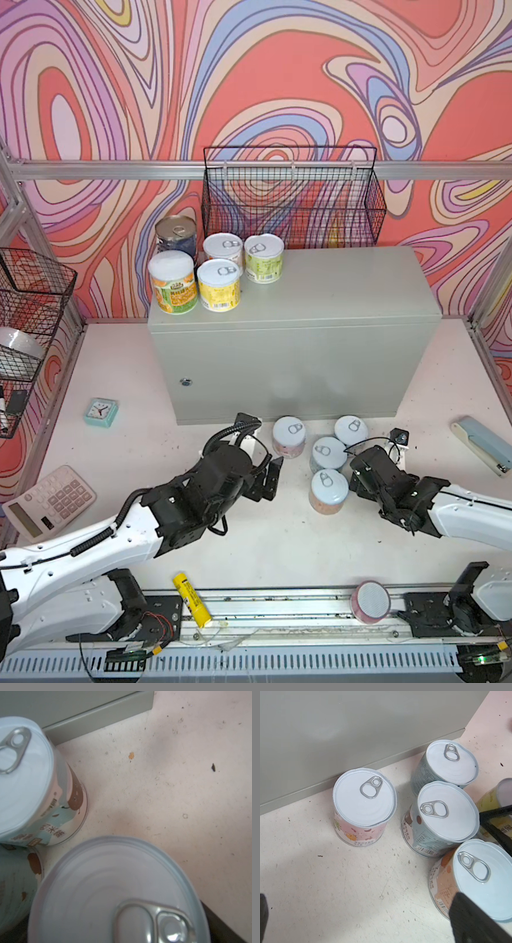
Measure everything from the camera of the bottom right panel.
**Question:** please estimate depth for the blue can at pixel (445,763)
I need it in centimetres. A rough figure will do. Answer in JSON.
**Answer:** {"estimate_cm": 28}

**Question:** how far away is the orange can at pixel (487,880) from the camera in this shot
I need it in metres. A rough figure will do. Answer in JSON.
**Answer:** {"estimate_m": 0.22}

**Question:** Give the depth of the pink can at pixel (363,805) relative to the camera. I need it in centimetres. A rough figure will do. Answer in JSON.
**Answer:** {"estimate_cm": 22}

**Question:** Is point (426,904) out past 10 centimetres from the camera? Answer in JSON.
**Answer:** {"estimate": true}

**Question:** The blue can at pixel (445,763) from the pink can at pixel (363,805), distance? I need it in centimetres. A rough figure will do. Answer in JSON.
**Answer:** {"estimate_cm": 14}

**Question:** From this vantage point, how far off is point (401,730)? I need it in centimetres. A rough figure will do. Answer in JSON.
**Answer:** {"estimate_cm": 28}

